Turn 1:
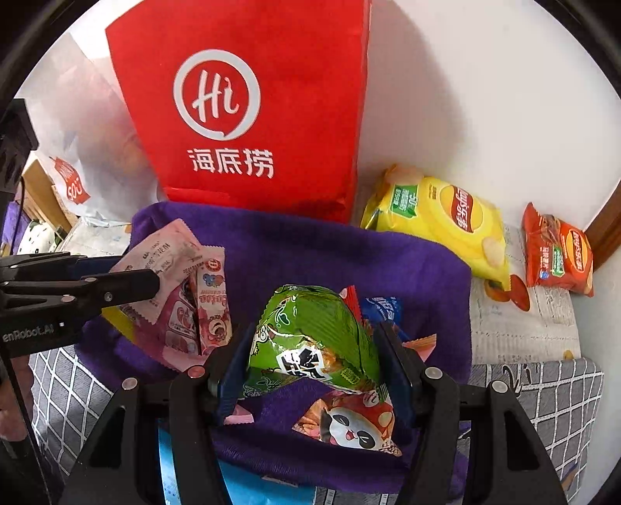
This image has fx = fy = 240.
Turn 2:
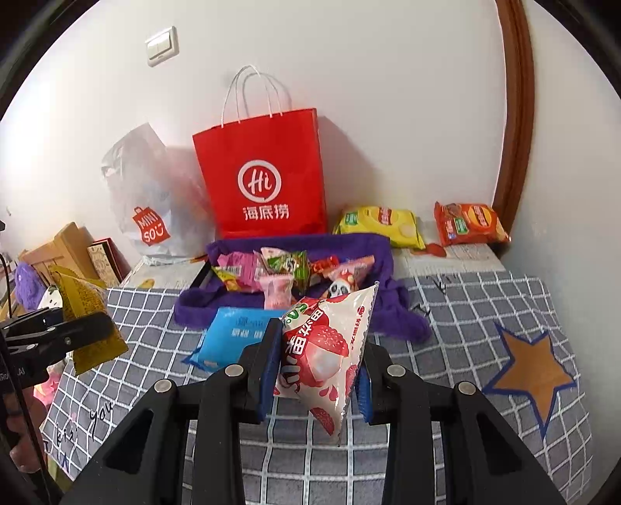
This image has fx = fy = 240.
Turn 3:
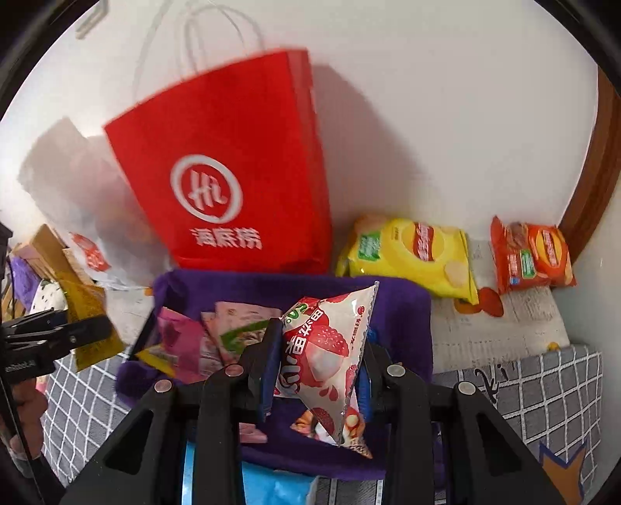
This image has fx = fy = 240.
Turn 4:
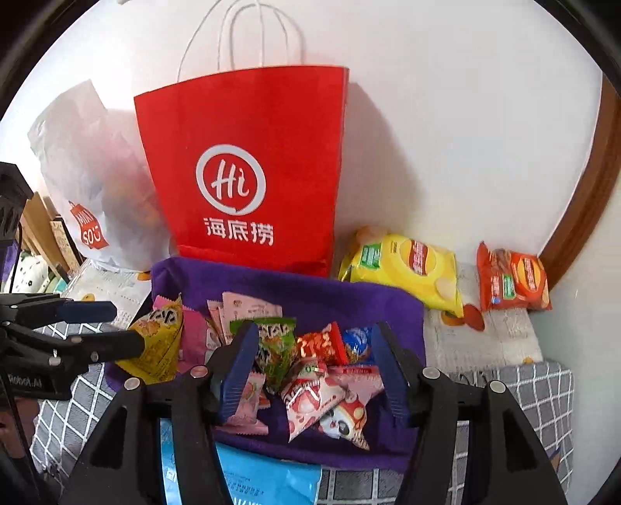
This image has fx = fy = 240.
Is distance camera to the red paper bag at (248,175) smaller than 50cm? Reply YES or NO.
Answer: YES
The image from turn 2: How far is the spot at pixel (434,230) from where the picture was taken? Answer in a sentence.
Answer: The depth is 52.1cm.
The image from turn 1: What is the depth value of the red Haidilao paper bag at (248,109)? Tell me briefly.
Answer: About 14.7cm.
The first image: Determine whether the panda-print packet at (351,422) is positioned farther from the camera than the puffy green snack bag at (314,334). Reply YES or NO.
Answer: YES
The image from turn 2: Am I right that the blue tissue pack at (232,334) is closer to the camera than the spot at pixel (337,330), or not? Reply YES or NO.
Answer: NO
